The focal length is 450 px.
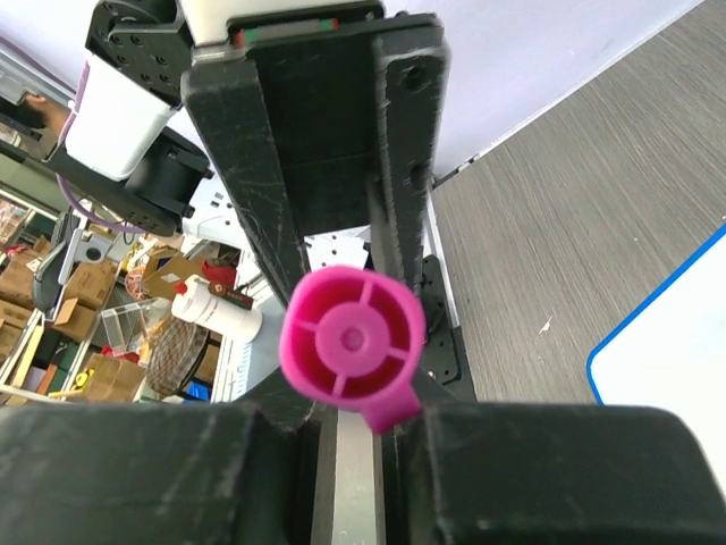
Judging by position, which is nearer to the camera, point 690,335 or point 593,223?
point 690,335

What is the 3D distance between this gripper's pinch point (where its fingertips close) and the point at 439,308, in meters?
0.444

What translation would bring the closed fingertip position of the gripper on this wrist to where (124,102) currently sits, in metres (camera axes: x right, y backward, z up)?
(-0.157, -0.143, 0.131)

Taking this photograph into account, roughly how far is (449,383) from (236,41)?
0.467m

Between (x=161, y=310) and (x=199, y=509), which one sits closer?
(x=199, y=509)

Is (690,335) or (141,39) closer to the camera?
(141,39)

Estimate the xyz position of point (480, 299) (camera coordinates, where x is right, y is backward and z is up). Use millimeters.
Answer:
(145, -555, -34)

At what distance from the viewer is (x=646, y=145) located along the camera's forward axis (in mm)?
491

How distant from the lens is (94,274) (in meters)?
3.267

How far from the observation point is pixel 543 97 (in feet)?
2.209

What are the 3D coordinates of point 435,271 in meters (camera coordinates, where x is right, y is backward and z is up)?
(0.098, -0.624, 0.000)

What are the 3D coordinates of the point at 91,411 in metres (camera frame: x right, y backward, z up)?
(-0.021, -0.034, -0.011)

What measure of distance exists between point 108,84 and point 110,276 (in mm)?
3570

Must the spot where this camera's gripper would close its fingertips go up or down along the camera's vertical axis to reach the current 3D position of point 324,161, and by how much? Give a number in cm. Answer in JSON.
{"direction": "up", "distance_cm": 5.8}

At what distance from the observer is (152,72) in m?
0.245

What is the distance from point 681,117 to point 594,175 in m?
0.100

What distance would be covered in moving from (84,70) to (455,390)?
457mm

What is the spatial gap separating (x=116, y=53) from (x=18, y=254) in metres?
3.716

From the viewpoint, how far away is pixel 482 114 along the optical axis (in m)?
0.697

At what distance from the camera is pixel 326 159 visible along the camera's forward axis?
162 millimetres

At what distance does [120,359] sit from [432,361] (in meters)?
2.690

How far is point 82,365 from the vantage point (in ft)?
10.193

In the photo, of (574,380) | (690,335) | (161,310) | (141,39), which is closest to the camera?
(141,39)

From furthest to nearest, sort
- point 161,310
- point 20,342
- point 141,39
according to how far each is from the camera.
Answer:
point 20,342 > point 161,310 > point 141,39

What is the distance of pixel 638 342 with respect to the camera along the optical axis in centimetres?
35.0

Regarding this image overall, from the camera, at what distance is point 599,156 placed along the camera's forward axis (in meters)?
0.528

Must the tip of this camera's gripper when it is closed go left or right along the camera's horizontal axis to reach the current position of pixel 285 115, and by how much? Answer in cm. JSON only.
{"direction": "left", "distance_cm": 2.3}
